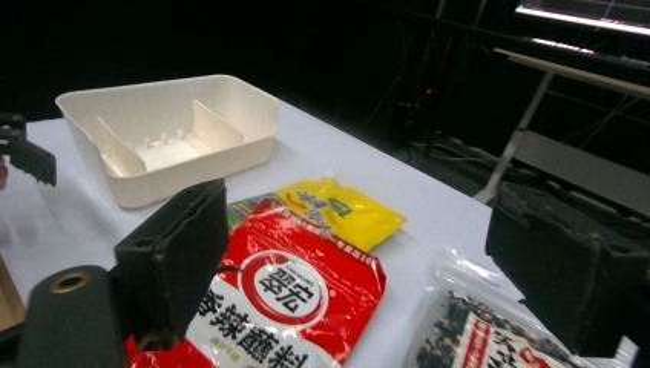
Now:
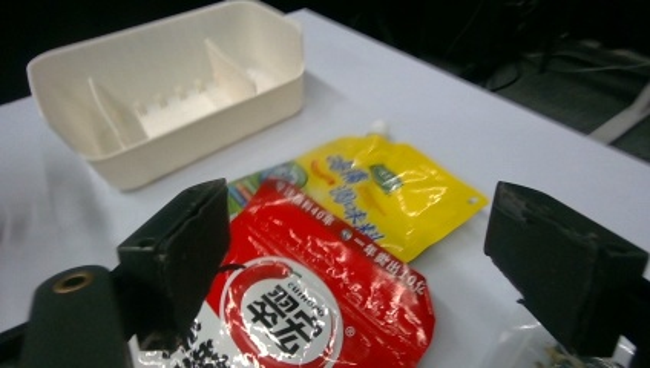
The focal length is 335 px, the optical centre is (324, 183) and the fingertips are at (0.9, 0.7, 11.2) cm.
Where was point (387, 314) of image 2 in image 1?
[356, 282]
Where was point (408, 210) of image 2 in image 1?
[357, 226]
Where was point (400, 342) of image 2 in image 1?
[367, 297]
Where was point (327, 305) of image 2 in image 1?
[315, 279]
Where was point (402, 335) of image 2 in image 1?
[367, 293]
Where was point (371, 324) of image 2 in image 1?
[346, 288]
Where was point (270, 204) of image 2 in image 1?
[266, 214]
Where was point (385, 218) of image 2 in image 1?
[342, 230]
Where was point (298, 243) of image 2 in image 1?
[289, 240]
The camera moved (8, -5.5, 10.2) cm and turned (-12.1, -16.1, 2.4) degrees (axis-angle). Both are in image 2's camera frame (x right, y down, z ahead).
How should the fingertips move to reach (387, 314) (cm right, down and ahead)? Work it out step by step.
Match in image 1: (356, 282)
Lens distortion: small
Corrected for the turn = (356, 282) rotated by (12.1, 16.1, -2.4) degrees = (456, 209)
Disparity in y = 209 - 314 = -105 px
Pixels from centre = 209 - 183 = 26 px
Depth = (focal length * move down - pixels from centre * move ahead) / disparity = (335 * (-5.5) - 26 * 10.2) / (-105) = (-1842.5 - 265.2) / (-105) = -2107.7 / (-105) = 20.1 cm
Right of the camera = (x - centre x) * depth / focal length = (387 - 324) * 20.1 / 335 = 3.8 cm
Down from the camera = (y - centre y) * depth / focal length = (314 - 183) * 20.1 / 335 = 7.9 cm
Offset = (right, down, depth) - fingertips = (3.8, 7.9, 20.1) - (0.9, 0.7, 11.2) = (2.9, 7.2, 8.9) cm
Between the fingers? no
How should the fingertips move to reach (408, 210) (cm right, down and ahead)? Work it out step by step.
Match in image 1: (357, 226)
Lens distortion: small
Corrected for the turn = (357, 226) rotated by (12.1, 16.1, -2.4) degrees = (458, 151)
Disparity in y = 151 - 210 = -59 px
Pixels from centre = 151 - 183 = -32 px
Depth = (focal length * move down - pixels from centre * move ahead) / disparity = (335 * (-5.5) - (-32) * 10.2) / (-59) = (-1842.5 - (-326.4)) / (-59) = -1516.1 / (-59) = 25.7 cm
Right of the camera = (x - centre x) * depth / focal length = (408 - 324) * 25.7 / 335 = 6.4 cm
Down from the camera = (y - centre y) * depth / focal length = (210 - 183) * 25.7 / 335 = 2.1 cm
Offset = (right, down, depth) - fingertips = (6.4, 2.1, 25.7) - (0.9, 0.7, 11.2) = (5.5, 1.4, 14.5) cm
Between the fingers? no
